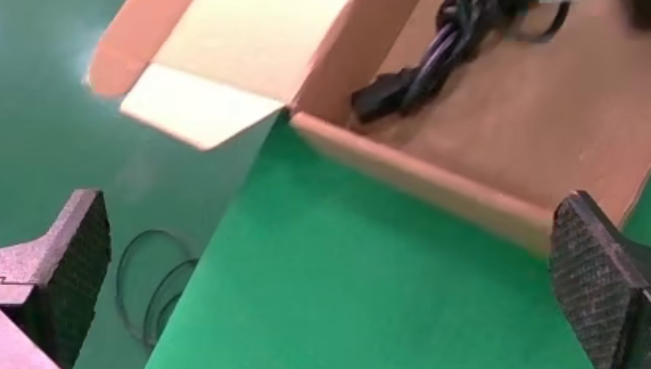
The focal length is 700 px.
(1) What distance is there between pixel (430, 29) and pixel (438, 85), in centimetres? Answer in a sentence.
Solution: The distance from pixel (430, 29) to pixel (438, 85) is 4.3 centimeters.
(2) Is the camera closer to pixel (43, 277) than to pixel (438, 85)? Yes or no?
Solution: Yes.
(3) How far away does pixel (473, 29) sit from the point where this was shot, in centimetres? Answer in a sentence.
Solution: The depth at pixel (473, 29) is 39.7 centimeters.
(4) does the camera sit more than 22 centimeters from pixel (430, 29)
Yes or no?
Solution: Yes.
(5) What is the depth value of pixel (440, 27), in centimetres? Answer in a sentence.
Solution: The distance from the camera to pixel (440, 27) is 41.0 centimeters.
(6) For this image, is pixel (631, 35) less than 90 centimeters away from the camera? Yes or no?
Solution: Yes.
